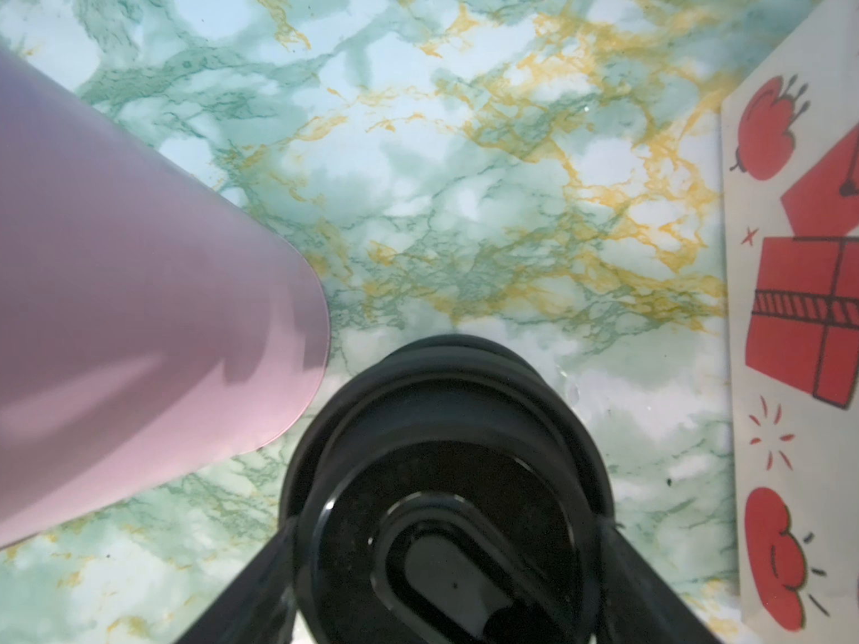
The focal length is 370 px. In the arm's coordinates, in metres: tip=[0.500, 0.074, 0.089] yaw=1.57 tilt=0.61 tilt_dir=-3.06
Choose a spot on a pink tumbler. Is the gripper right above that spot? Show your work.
Pink tumbler: pixel (105, 325)
Going straight down, the gripper lands at: (443, 474)
Gap right in the image ≈ -0.057 m
Gap up in the image ≈ 0.045 m
Image right, in the arm's axes = (cos(yaw), sin(yaw)) = (cos(1.57), sin(1.57)) = (0.001, 1.000)
Image up, in the arm's axes = (-sin(yaw), cos(yaw)) = (-1.000, 0.001)
Move = gap right * image right + gap up * image up = -0.057 * (0.001, 1.000) + 0.045 * (-1.000, 0.001) = (-0.045, -0.057) m
Goal = tip + move = (0.500, 0.074) + (-0.045, -0.057) = (0.455, 0.017) m
Distance to move = sqrt((-0.045)^2 + (-0.057)^2) = 0.073 m
Lined up (within 0.02 m)? 0.073 >= 0.02, so no
